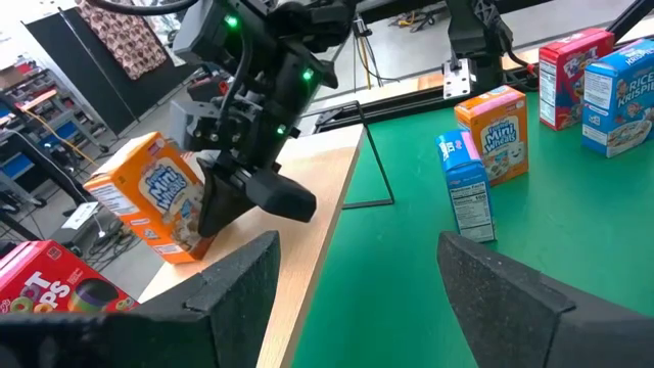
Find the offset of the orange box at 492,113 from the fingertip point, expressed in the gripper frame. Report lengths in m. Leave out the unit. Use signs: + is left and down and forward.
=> (-0.186, -0.003, 0.311)
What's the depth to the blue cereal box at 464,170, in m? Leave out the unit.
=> 0.335
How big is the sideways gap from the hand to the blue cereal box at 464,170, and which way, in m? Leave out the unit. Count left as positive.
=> -0.126
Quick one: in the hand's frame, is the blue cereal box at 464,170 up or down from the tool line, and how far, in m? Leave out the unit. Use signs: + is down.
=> 0.043
